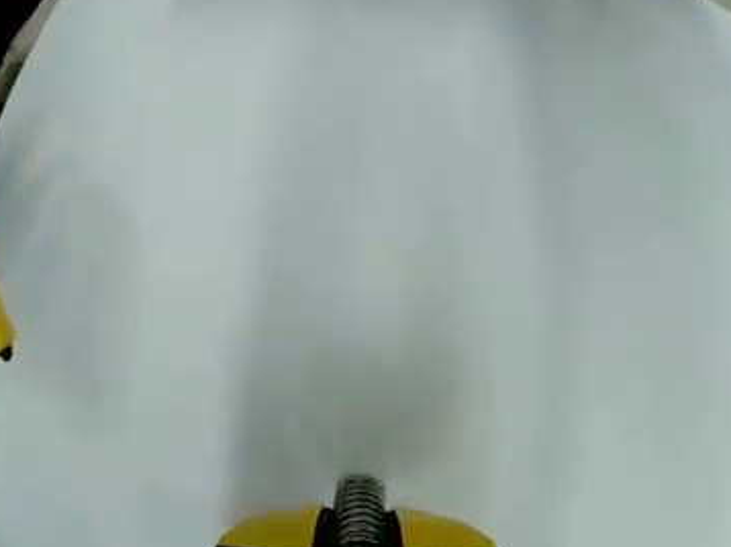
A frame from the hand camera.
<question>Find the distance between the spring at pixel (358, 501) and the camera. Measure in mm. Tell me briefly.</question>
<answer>Depth: 117 mm.</answer>
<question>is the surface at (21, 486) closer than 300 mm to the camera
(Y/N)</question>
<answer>Y.</answer>
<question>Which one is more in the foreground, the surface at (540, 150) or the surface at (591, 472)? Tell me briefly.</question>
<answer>I'd say the surface at (591, 472).</answer>
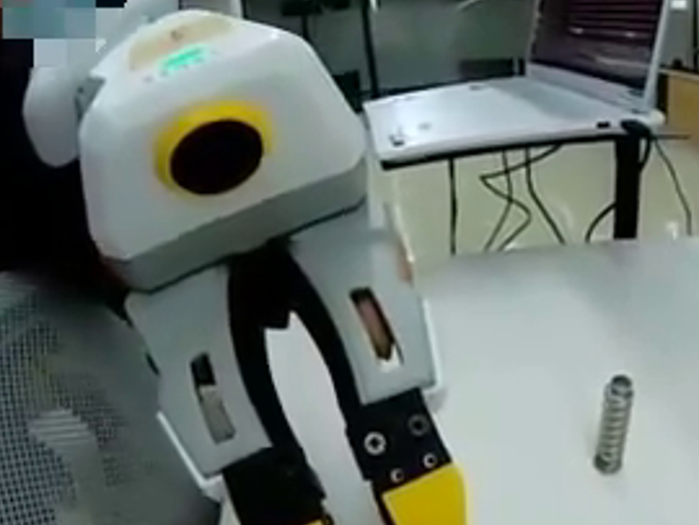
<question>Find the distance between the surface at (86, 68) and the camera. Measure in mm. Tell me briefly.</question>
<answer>Depth: 131 mm.</answer>
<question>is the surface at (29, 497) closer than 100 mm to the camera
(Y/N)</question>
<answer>N.</answer>
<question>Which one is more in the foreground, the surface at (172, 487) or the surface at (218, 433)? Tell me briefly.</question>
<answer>I'd say the surface at (218, 433).</answer>
